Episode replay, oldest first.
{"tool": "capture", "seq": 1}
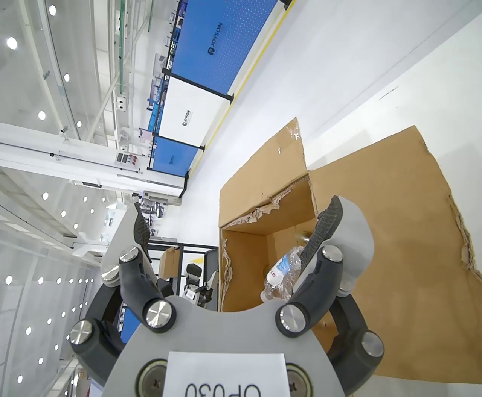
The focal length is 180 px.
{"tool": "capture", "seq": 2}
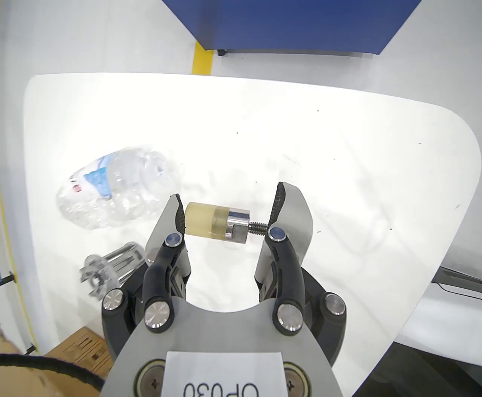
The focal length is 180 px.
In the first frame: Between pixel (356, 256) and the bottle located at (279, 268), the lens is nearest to pixel (356, 256).
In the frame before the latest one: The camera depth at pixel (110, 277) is 7.6 centimeters.
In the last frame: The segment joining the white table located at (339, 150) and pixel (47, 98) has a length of 40.7 centimeters.
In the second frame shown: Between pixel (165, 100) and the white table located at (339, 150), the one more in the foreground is the white table located at (339, 150).
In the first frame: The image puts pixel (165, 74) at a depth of 275.5 centimeters.
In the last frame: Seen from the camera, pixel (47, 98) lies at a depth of 26.0 centimeters.
